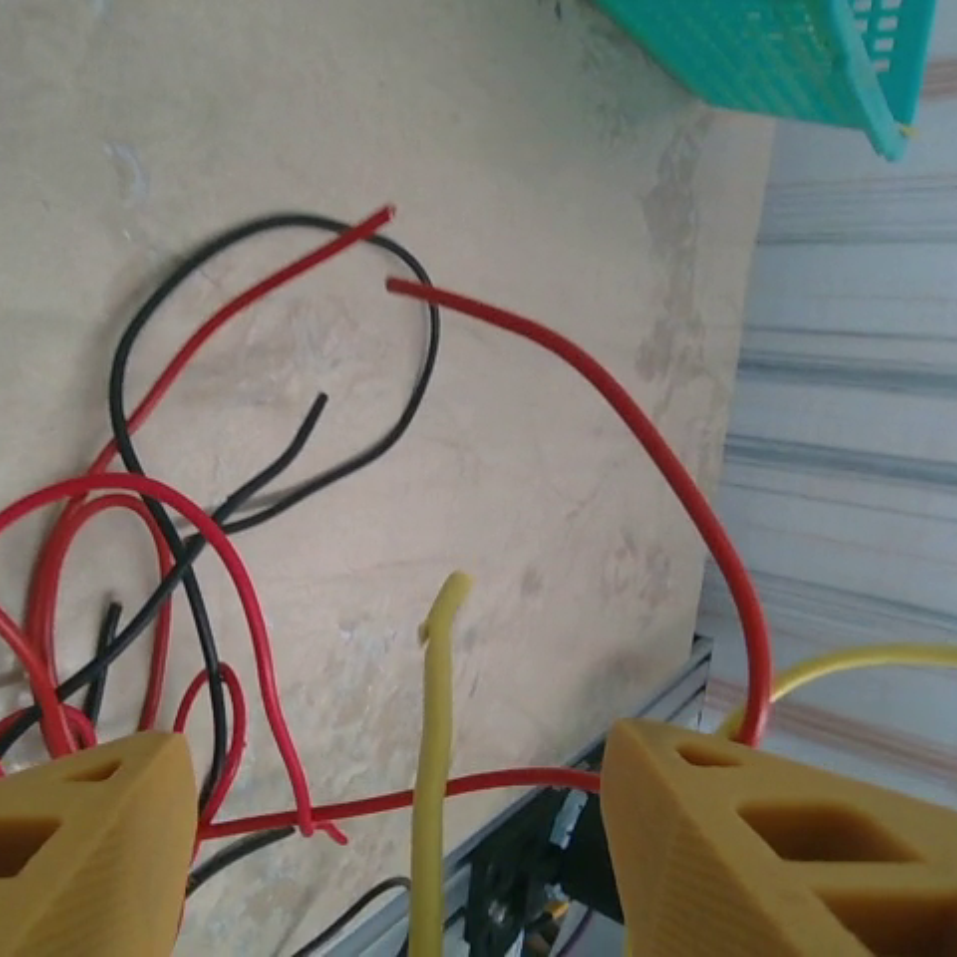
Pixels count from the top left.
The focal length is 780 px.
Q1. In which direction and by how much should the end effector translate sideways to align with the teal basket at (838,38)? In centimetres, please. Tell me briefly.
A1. Roughly 15.2 cm right for the teal basket at (838,38).

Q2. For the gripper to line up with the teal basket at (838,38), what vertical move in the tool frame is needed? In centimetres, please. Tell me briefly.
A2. You need 9.0 cm up.

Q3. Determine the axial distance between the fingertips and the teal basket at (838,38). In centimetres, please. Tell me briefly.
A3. Around 23.2 cm to go.

